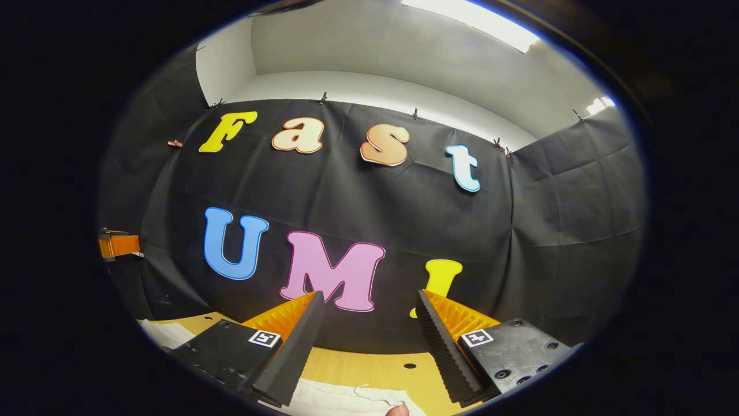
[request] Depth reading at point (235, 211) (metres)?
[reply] Point (235, 211) sits about 0.626 meters away.
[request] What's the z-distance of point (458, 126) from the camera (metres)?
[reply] 1.179 meters from the camera.
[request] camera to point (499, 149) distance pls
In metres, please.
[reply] That's 0.993 meters.
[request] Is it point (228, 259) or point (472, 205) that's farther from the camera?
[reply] Point (472, 205) is deeper.
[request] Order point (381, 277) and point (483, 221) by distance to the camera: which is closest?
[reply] Point (381, 277) is nearer the lens.
